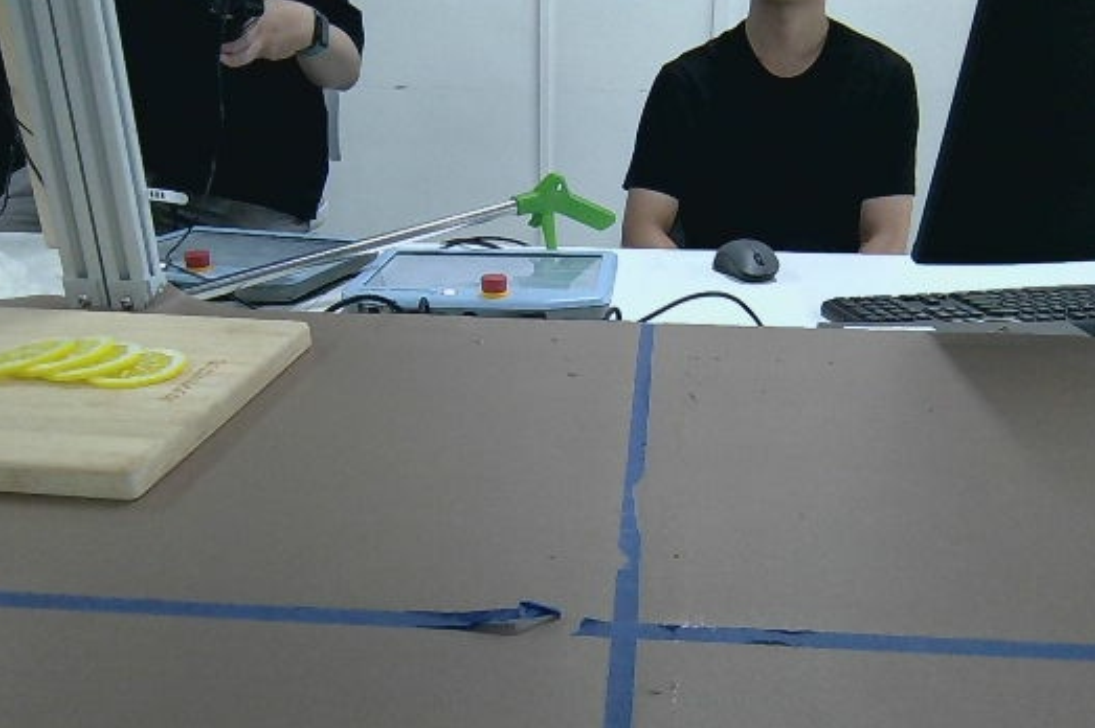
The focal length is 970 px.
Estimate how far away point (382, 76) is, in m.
2.42
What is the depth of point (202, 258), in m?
1.11
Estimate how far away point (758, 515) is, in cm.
46.3
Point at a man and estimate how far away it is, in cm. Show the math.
Pixel: (777, 134)
Edge pixels: (642, 118), (916, 125)
Size in pixels = sqrt((916 - 642)**2 + (125 - 118)**2) = 274 px
True size ~ 45.3 cm
Depth = focal length * true size / size in pixels = 970 * 45.3 / 274 = 160.4 cm
